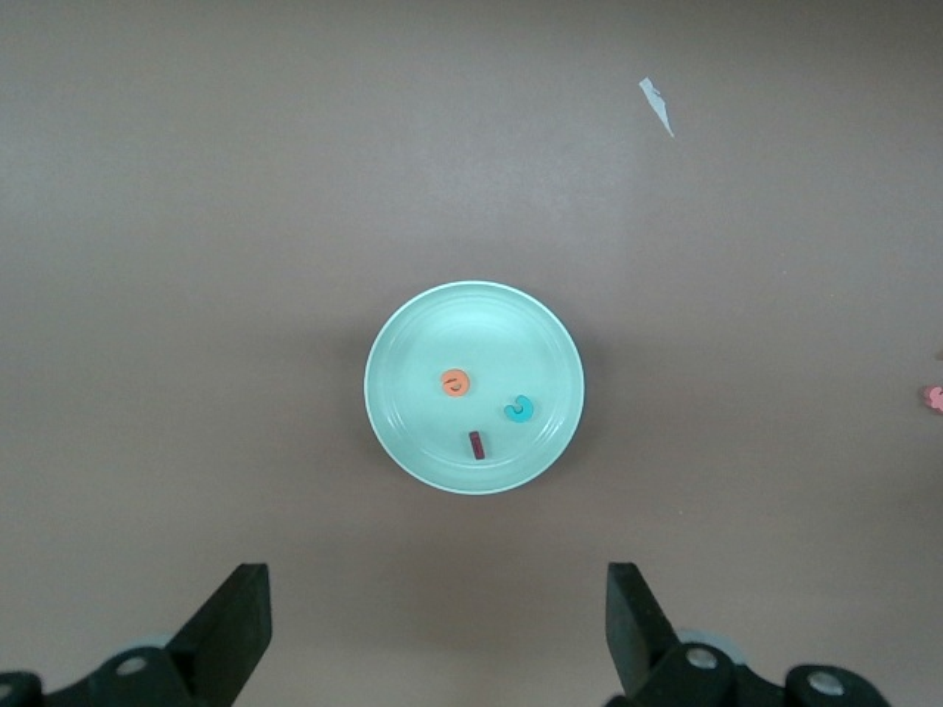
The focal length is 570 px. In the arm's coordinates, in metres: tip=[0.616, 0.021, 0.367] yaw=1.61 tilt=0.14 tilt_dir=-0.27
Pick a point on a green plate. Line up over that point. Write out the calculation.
Green plate: at (486, 330)
Where the gripper would land: (481, 339)
Gap right in the image ≈ 0.005 m
Gap up in the image ≈ 0.008 m
Image right, in the arm's axes = (cos(yaw), sin(yaw)) = (cos(1.61), sin(1.61)) = (-0.039, 0.999)
Image up, in the arm's axes = (-sin(yaw), cos(yaw)) = (-0.999, -0.039)
Move = gap right × image right + gap up × image up = 0.005 × (-0.039, 0.999) + 0.008 × (-0.999, -0.039) = (-0.008, 0.005) m
Goal = tip + move = (0.616, 0.021) + (-0.008, 0.005) = (0.608, 0.026) m
Distance to move = √((-0.008)² + 0.005²) = 0.009 m
Lined up to begin with (within 0.02 m)? 0.009 < 0.02, so yes
